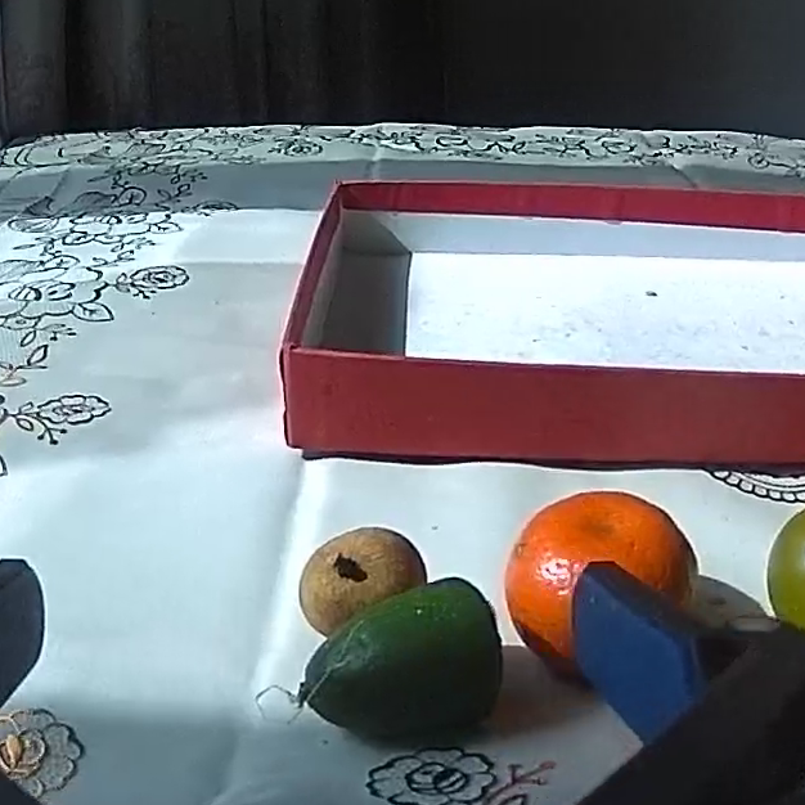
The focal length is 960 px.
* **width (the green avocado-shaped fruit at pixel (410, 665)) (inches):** 1.6
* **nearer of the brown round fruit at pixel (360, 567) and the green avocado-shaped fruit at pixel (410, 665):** green avocado-shaped fruit
